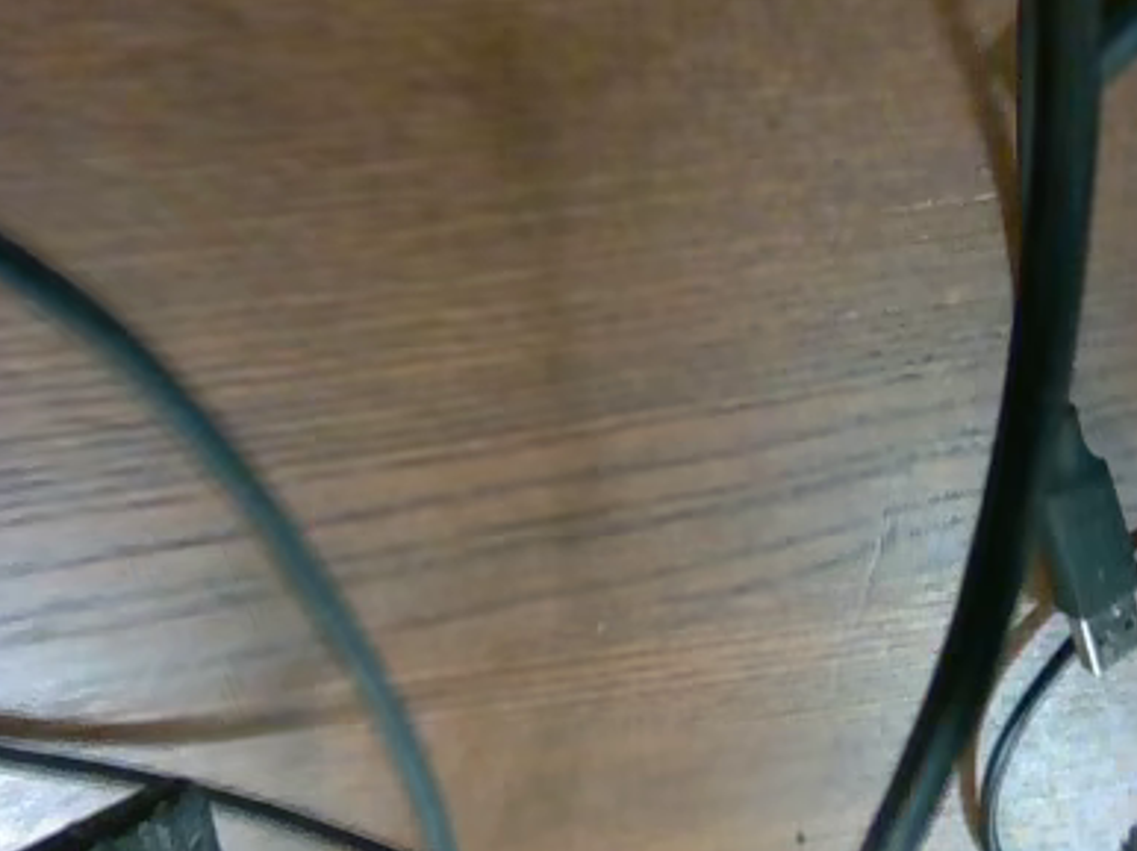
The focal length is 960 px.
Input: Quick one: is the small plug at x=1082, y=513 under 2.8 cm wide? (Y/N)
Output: Y
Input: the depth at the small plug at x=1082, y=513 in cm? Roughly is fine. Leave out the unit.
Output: 17
